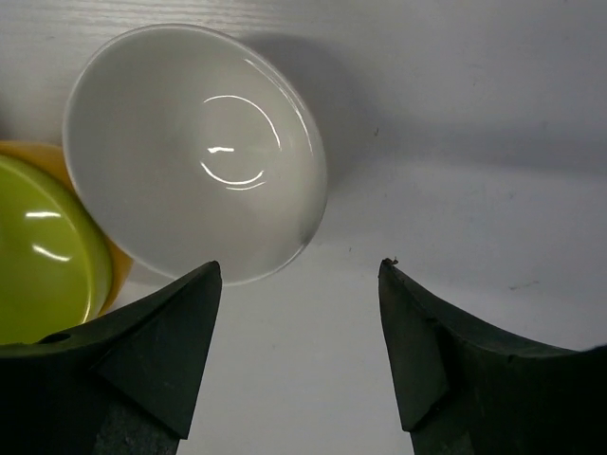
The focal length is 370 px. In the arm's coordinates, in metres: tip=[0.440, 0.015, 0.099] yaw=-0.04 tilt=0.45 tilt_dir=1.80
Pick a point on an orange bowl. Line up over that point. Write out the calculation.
Orange bowl: at (45, 156)
Where the gripper would land: (305, 248)
Offset right in the picture ≈ -0.120 m
Offset up in the picture ≈ 0.038 m
Picture right, in the arm's axes = (cos(yaw), sin(yaw)) = (cos(-0.04), sin(-0.04)) = (0.999, -0.040)
Picture up, in the arm's axes = (-sin(yaw), cos(yaw)) = (0.040, 0.999)
Move = offset right * picture right + offset up * picture up = -0.120 * (0.999, -0.040) + 0.038 * (0.040, 0.999) = (-0.118, 0.043) m
Target = tip + move = (0.440, 0.015) + (-0.118, 0.043) = (0.322, 0.058) m
Distance to move = sqrt((-0.118)^2 + 0.043^2) = 0.126 m
Lined up before the move (within 0.02 m)? 0.126 >= 0.02, so no
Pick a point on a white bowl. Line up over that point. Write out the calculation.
White bowl: at (194, 154)
Where the gripper would land: (305, 248)
Offset right in the picture ≈ -0.072 m
Offset up in the picture ≈ 0.027 m
Picture right, in the arm's axes = (cos(yaw), sin(yaw)) = (cos(-0.04), sin(-0.04)) = (0.999, -0.040)
Picture up, in the arm's axes = (-sin(yaw), cos(yaw)) = (0.040, 0.999)
Move = offset right * picture right + offset up * picture up = -0.072 * (0.999, -0.040) + 0.027 * (0.040, 0.999) = (-0.071, 0.030) m
Target = tip + move = (0.440, 0.015) + (-0.071, 0.030) = (0.369, 0.045) m
Distance to move = sqrt((-0.071)^2 + 0.030^2) = 0.077 m
Lined up before the move (within 0.02 m)? 0.077 >= 0.02, so no
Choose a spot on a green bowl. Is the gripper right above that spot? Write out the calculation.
Green bowl: at (55, 263)
Where the gripper would land: (305, 248)
Offset right in the picture ≈ -0.147 m
Offset up in the picture ≈ -0.028 m
Picture right, in the arm's axes = (cos(yaw), sin(yaw)) = (cos(-0.04), sin(-0.04)) = (0.999, -0.040)
Picture up, in the arm's axes = (-sin(yaw), cos(yaw)) = (0.040, 0.999)
Move = offset right * picture right + offset up * picture up = -0.147 * (0.999, -0.040) + (-0.028) * (0.040, 0.999) = (-0.148, -0.022) m
Target = tip + move = (0.440, 0.015) + (-0.148, -0.022) = (0.292, -0.007) m
Distance to move = sqrt((-0.148)^2 + (-0.022)^2) = 0.150 m
Lined up (within 0.02 m)? 0.150 >= 0.02, so no
